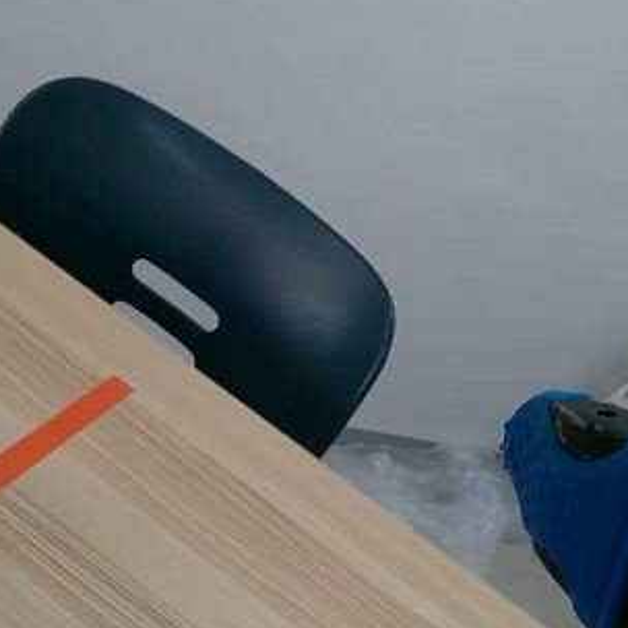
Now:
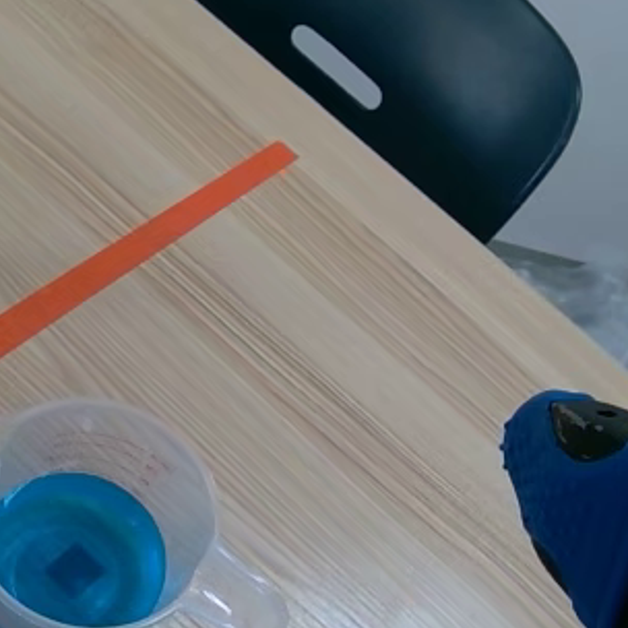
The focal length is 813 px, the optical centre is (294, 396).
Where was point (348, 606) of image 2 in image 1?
out of view
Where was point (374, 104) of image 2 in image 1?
[213, 326]
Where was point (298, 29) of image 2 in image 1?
[138, 263]
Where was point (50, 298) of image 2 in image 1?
out of view
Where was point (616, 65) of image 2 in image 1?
[440, 269]
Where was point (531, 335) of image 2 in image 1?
[367, 542]
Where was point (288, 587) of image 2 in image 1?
out of view
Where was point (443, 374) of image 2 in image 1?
[282, 592]
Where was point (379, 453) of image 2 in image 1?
out of view
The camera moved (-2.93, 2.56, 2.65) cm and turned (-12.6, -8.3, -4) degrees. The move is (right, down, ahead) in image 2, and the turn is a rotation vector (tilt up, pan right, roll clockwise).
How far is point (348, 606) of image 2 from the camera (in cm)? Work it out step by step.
Match in image 1: out of view, so can't triangulate
Depth by eye ~ 41.4 cm
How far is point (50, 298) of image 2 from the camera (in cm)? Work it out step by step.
Match in image 1: out of view, so can't triangulate
Depth by eye ~ 43.6 cm
